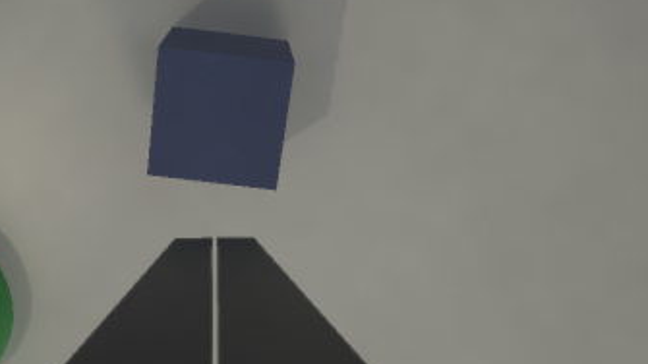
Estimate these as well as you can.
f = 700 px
Q: Tell me how far into the scene the block at (221, 107) sits, measured from the camera. Use cm. Digits only.
A: 23.3
Q: Please tell me the depth of pixel (553, 68) as seen from the camera. Use cm. Digits only.
A: 28.8
Q: how far away is pixel (215, 32) from the camera in this shot
Use cm. Digits only.
A: 26.7
